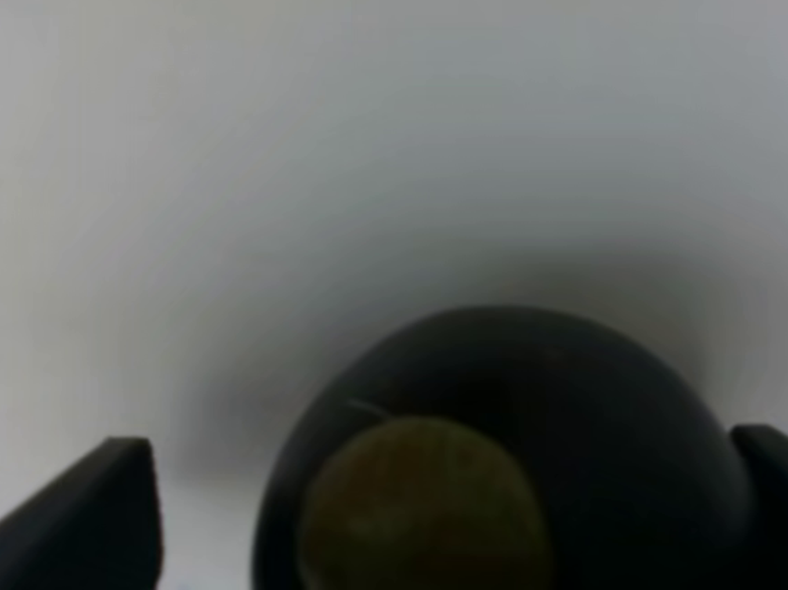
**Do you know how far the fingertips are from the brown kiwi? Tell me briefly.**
Around 1.0 in, I'd say.

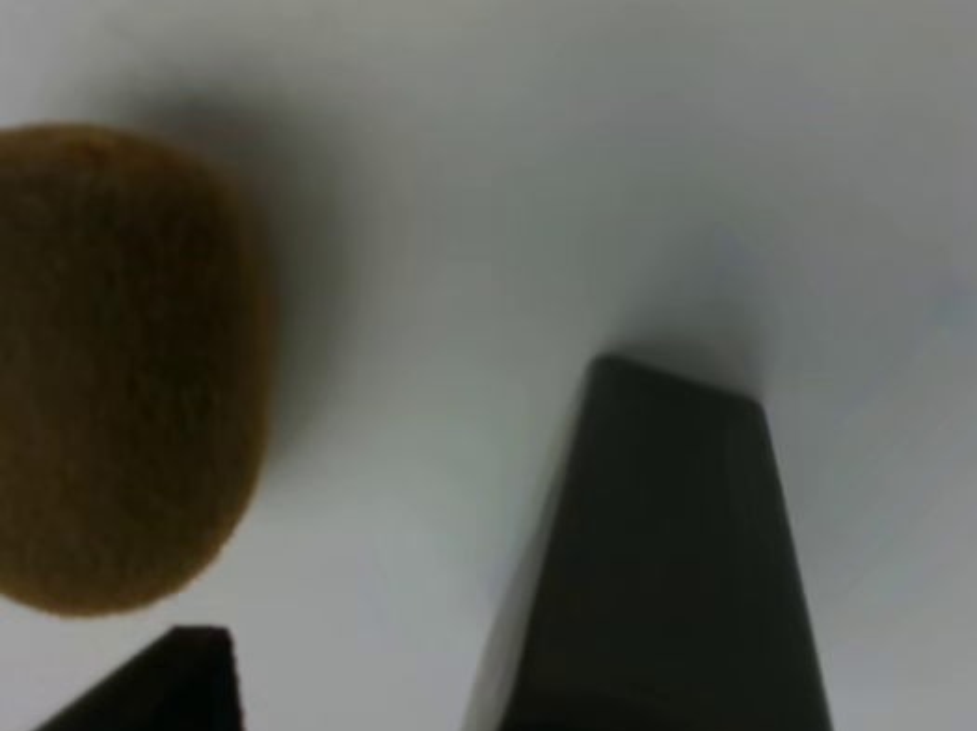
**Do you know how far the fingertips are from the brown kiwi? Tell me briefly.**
Around 3.3 in, I'd say.

